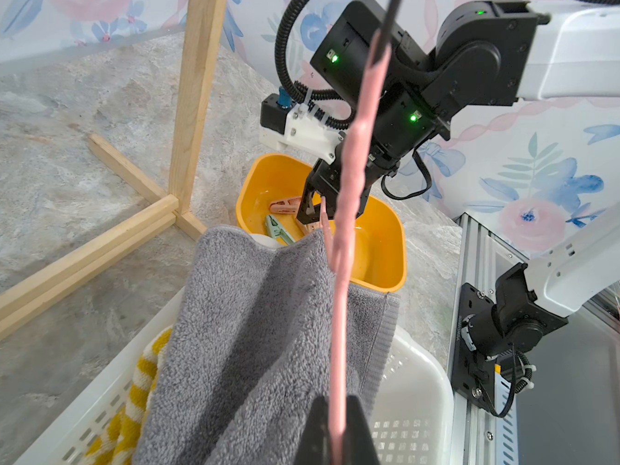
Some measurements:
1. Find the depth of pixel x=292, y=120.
Relative to the camera, pixel x=292, y=120 sits at a depth of 12.7 in.
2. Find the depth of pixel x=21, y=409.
Relative to the camera, pixel x=21, y=409 sits at a depth of 10.4 in.
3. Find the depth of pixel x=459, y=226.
Relative to the camera, pixel x=459, y=226 sits at a depth of 28.5 in.
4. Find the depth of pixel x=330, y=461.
Relative to the camera, pixel x=330, y=461 sits at a depth of 2.8 in.
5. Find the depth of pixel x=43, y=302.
Relative to the camera, pixel x=43, y=302 sits at a depth of 11.7 in.
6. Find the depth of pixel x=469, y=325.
Relative to the camera, pixel x=469, y=325 sits at a depth of 18.9 in.
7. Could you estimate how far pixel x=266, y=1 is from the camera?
Seen from the camera, pixel x=266, y=1 lies at a depth of 25.8 in.
